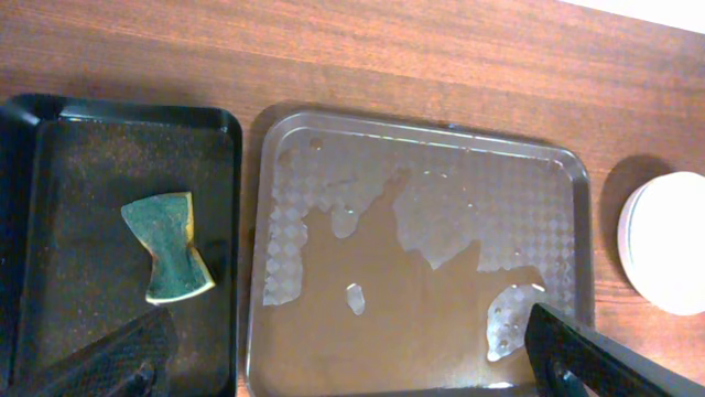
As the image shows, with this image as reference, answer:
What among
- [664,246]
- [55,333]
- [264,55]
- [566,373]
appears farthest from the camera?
[664,246]

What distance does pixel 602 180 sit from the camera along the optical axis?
1.600ft

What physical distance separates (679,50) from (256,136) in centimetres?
66.2

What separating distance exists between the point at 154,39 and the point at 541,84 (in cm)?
46.6

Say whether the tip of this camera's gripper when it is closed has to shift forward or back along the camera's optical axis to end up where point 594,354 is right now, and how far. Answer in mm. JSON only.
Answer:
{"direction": "back", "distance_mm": 24}

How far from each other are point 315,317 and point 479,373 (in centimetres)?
20.3

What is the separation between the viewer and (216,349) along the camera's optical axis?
0.34 metres

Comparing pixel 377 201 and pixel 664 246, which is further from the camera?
pixel 664 246

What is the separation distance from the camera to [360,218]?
0.39m

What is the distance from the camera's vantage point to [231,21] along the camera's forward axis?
37.5 centimetres

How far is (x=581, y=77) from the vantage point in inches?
19.58

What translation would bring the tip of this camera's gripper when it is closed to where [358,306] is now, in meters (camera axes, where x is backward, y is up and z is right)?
(-0.281, -0.078, 0.005)

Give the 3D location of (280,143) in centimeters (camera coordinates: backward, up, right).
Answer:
(-37.3, 5.8, -7.7)

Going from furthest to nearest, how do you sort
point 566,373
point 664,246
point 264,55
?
point 664,246 > point 264,55 > point 566,373

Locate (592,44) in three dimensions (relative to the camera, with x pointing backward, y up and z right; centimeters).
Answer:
(-51.0, 22.3, 34.2)

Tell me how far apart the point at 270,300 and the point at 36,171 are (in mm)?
237

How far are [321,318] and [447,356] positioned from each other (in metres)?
0.15

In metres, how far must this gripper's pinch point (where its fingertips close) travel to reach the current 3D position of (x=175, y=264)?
0.26

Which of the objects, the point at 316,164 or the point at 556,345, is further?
the point at 316,164

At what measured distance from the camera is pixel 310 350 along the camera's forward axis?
1.177 ft

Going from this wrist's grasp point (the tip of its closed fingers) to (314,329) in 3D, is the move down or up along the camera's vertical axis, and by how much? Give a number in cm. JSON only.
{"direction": "down", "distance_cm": 9.7}

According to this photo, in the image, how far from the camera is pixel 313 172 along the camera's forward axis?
379 mm

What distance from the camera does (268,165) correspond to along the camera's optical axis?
0.37 meters

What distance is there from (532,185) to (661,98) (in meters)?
0.29

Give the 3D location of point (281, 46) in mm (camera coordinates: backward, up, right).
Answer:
(-386, 165, -79)

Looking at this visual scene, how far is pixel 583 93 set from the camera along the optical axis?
49.6 cm
